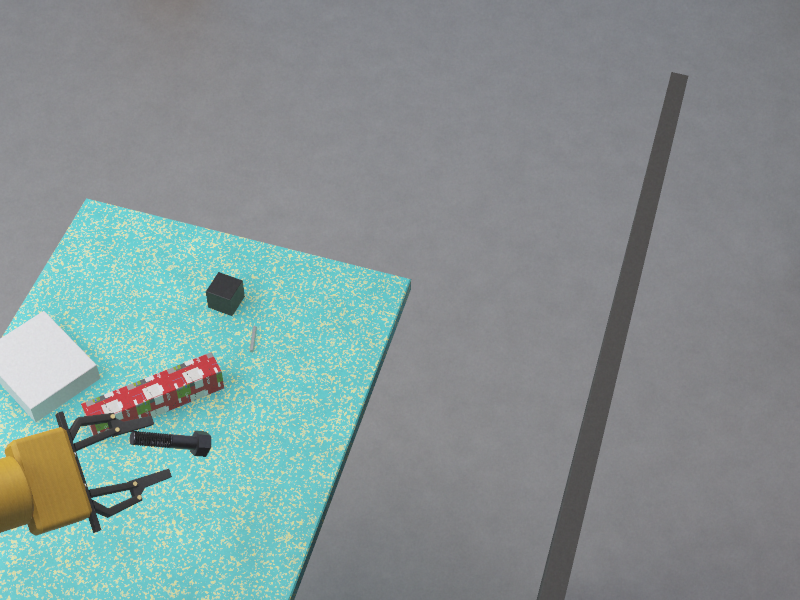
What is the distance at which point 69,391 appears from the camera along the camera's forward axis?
1.75m

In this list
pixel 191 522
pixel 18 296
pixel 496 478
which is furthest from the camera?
pixel 18 296

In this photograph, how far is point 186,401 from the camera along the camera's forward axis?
69.37 inches

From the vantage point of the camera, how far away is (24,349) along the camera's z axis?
1774 millimetres

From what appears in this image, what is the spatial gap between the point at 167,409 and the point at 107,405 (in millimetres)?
85

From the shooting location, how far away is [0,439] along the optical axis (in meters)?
1.73

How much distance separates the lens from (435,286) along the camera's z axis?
3.10 m

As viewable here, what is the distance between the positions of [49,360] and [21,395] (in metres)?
0.06

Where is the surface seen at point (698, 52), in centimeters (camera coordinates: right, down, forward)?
(84.7, -70.3, 363.8)

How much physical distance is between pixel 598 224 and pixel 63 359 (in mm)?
1778

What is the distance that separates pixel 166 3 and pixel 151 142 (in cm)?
56.1

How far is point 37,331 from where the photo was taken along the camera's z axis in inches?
70.59

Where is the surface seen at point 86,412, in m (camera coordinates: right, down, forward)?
(-0.417, 0.150, 1.704)

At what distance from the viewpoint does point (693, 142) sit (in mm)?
3419

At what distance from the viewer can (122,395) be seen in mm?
1721

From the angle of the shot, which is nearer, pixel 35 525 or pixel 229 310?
pixel 35 525

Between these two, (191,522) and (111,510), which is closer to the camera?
(111,510)

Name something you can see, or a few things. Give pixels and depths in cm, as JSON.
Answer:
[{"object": "box", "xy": [43, 366], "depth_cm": 175.7}]
